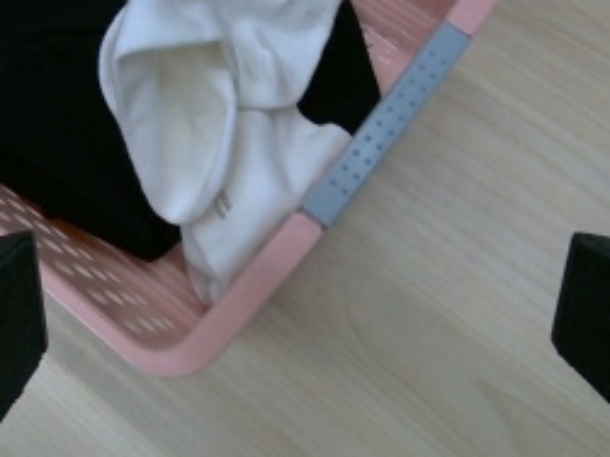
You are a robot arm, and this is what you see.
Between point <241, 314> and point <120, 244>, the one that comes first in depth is point <241, 314>.
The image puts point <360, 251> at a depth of 24.2 cm.
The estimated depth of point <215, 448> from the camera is 22.3 cm.
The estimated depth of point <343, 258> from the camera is 24.1 cm.
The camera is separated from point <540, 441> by 23.1 cm.
